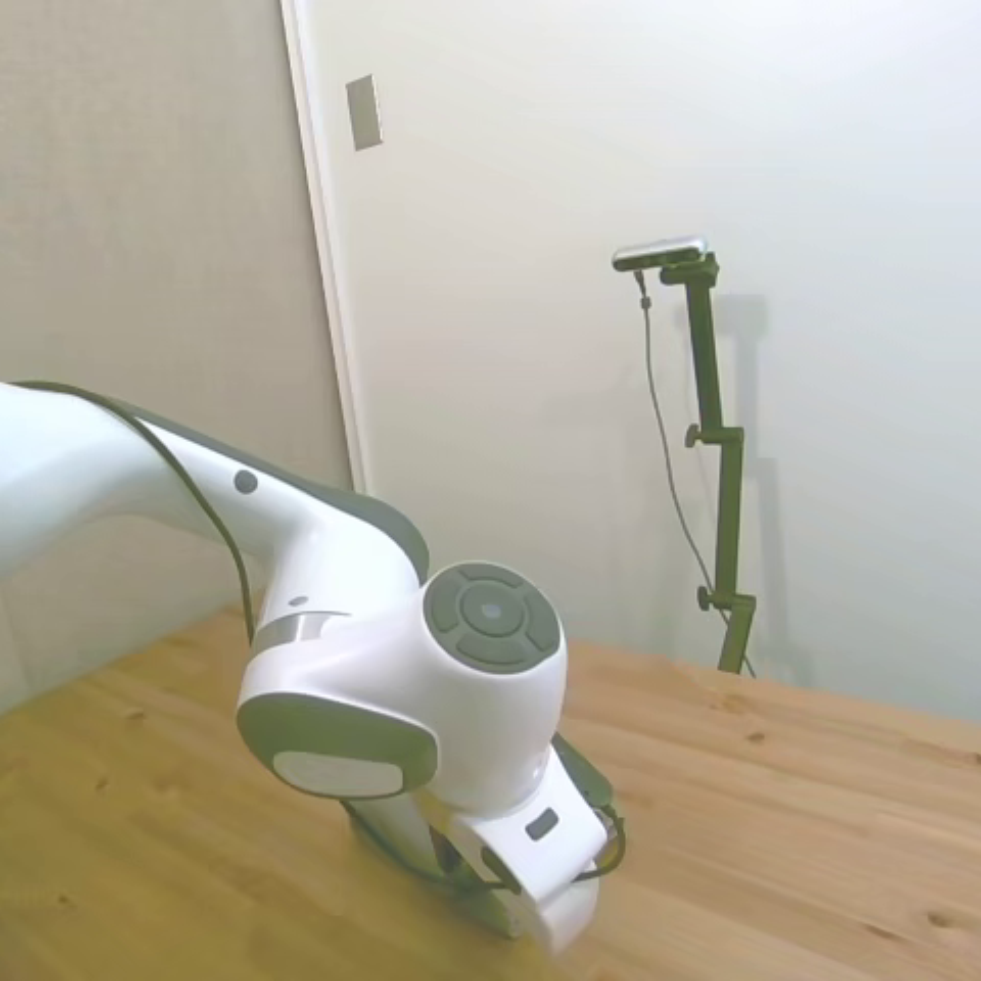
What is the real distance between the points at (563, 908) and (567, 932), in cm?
2.7
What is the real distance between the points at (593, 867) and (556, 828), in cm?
4.2
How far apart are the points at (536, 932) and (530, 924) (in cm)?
0.6
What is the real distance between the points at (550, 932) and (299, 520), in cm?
28.8
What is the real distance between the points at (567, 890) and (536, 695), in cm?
16.1
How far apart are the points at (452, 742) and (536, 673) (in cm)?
6.2
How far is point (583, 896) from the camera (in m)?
0.481
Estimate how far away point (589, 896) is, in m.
0.486
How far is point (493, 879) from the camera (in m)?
0.531
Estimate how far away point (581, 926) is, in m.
0.501
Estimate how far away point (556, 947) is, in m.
0.491
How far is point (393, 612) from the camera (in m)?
0.411
